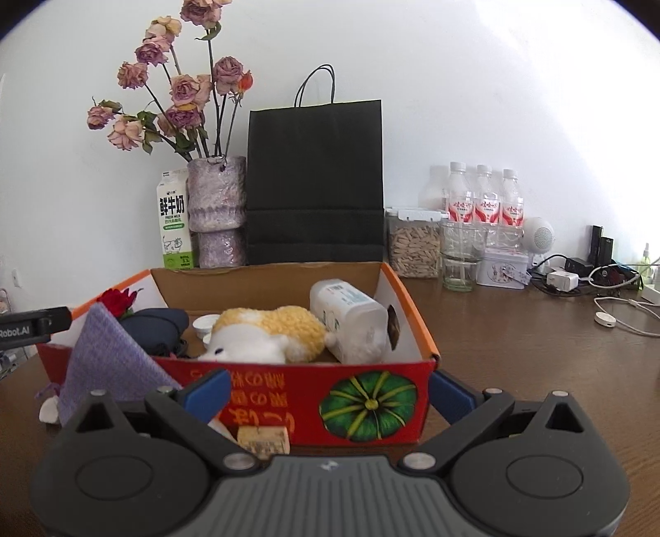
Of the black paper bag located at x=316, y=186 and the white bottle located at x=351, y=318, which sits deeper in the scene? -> the black paper bag
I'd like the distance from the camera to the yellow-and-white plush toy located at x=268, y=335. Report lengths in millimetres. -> 220 mm
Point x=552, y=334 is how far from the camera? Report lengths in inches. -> 12.9 in
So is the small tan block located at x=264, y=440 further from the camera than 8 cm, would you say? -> yes
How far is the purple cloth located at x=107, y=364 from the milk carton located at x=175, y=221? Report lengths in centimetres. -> 51.8 cm
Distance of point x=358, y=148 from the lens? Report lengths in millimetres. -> 487 mm
